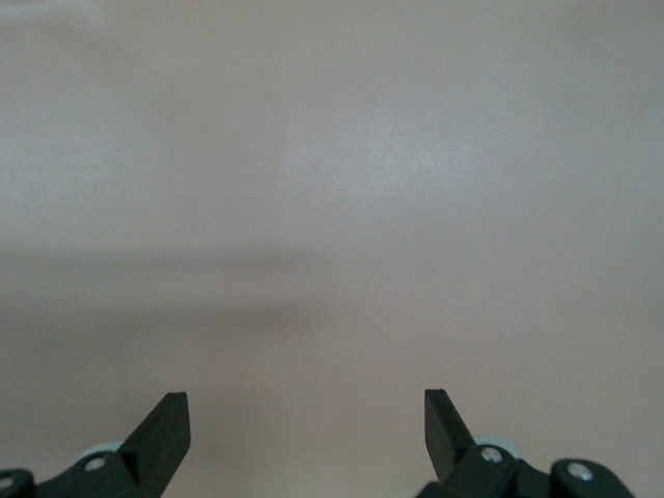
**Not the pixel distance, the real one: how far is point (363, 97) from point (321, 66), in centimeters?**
7.8 centimeters

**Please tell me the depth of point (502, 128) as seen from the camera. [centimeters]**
60.9 centimeters

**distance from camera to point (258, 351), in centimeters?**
65.5 centimeters

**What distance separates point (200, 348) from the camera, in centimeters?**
65.5 centimeters

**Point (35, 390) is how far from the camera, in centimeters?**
66.7 centimeters

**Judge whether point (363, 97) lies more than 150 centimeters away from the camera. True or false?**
False

